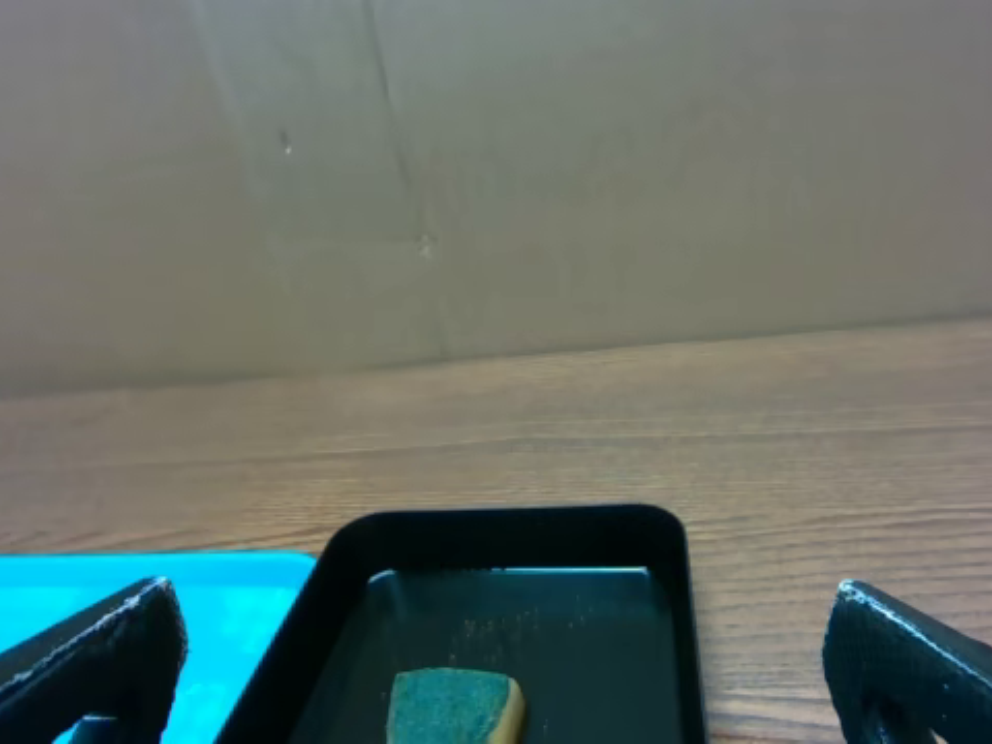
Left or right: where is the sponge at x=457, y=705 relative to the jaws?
left

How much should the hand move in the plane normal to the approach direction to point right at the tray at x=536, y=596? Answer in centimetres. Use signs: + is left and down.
[-1.7, 18.2]

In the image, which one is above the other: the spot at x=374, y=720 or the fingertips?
the fingertips

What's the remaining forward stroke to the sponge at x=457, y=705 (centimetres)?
11.3

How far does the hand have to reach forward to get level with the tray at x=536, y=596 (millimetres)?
197

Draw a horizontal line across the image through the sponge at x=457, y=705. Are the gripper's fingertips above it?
yes

